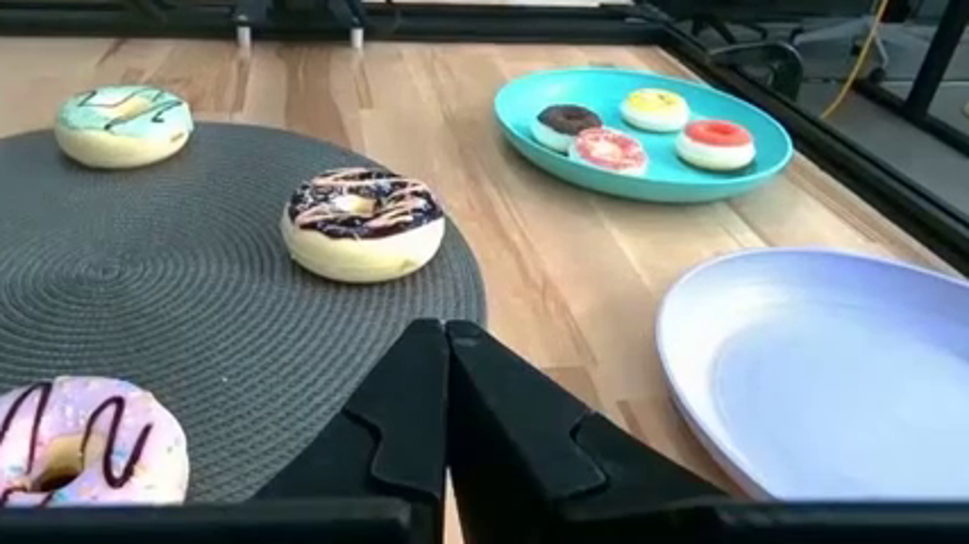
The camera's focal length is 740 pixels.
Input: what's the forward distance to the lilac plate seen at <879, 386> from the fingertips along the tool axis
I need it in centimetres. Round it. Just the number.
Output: 18
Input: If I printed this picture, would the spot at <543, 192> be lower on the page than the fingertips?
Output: no
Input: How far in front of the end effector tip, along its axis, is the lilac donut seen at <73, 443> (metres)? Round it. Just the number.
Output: 0.10
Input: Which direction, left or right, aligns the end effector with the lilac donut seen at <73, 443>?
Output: left
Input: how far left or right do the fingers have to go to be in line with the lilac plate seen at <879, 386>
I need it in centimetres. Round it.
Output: 21 to the right
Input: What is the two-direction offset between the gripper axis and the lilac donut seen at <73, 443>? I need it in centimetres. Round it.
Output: 11 to the left, 10 down
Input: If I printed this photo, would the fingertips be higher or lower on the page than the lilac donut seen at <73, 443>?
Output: higher
